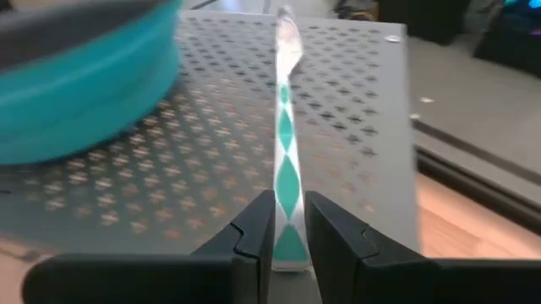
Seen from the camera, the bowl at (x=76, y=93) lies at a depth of 4 in.
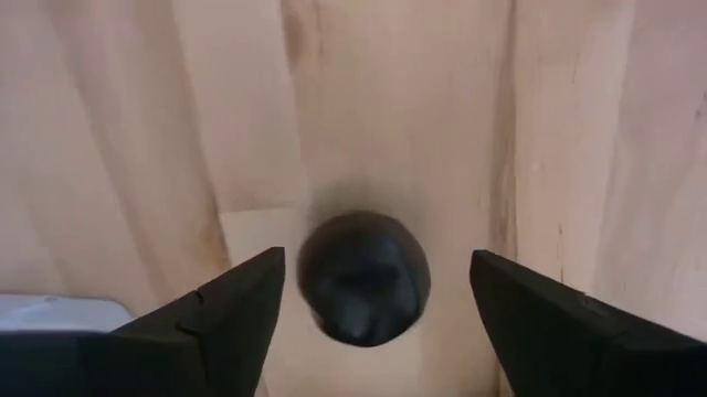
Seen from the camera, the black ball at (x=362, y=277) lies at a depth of 5 in.
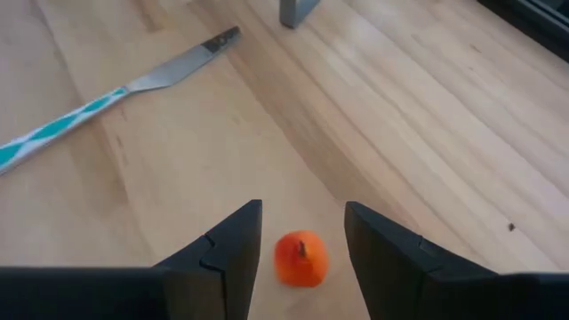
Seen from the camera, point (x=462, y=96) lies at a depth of 9 in.
